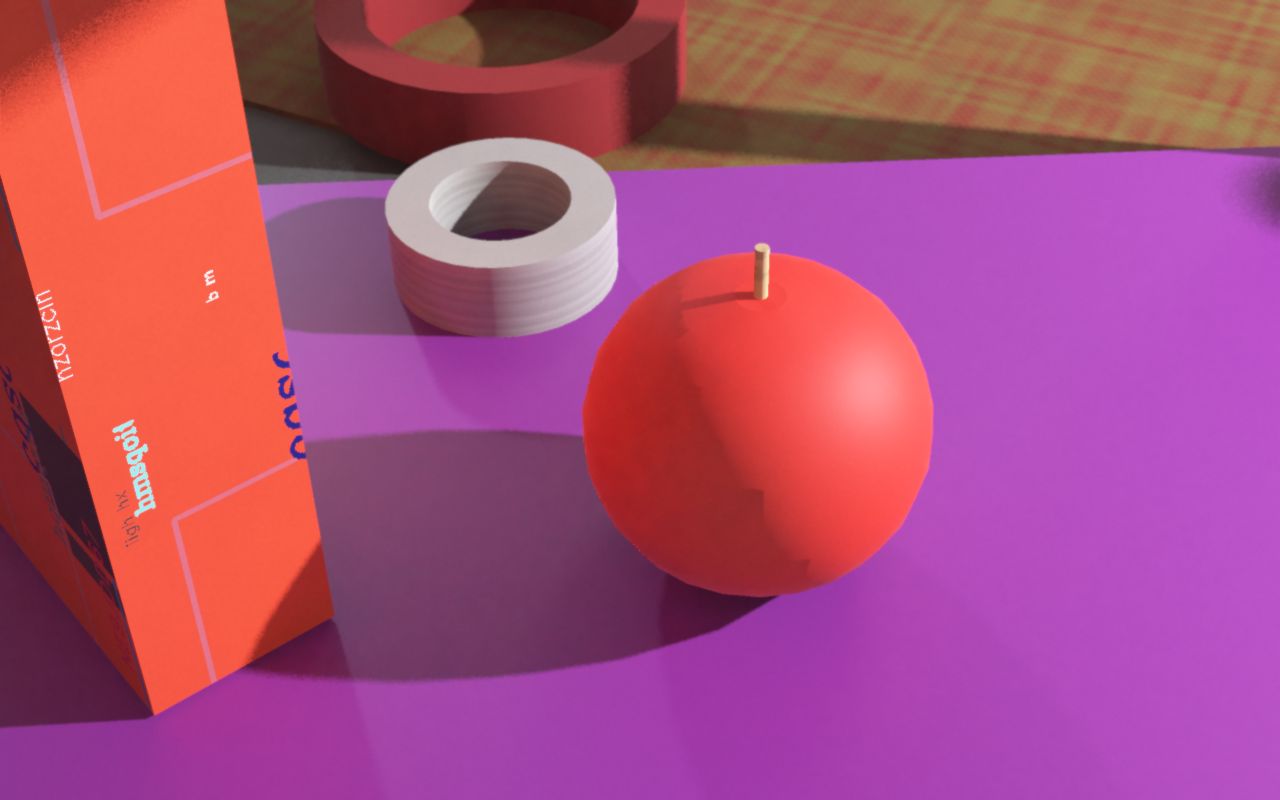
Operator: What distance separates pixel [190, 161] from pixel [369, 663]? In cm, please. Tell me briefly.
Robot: Close to 10.6 cm.
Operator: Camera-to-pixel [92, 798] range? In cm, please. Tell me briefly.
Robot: I'd say 31.6 cm.
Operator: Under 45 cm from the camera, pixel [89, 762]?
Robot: Yes.
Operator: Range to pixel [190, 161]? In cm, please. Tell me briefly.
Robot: Its depth is about 27.4 cm.
